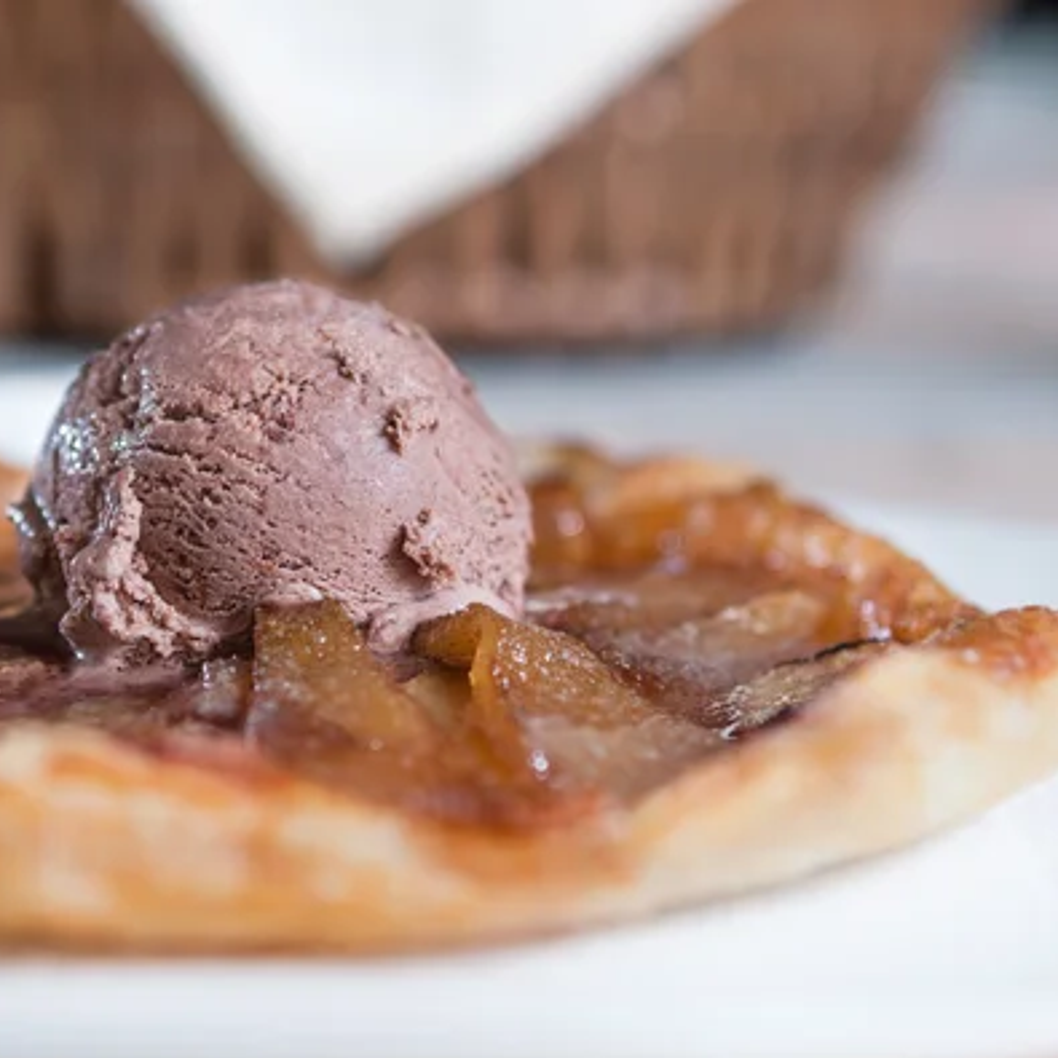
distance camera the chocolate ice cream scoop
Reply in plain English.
The camera depth at the chocolate ice cream scoop is 299 millimeters.
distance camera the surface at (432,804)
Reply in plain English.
The camera depth at the surface at (432,804) is 252 millimeters.
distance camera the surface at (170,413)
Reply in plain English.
The camera depth at the surface at (170,413) is 303 millimeters.
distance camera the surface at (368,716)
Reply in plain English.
The camera depth at the surface at (368,716) is 264 millimeters.
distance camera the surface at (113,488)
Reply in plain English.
The camera depth at the surface at (113,488) is 300 millimeters.
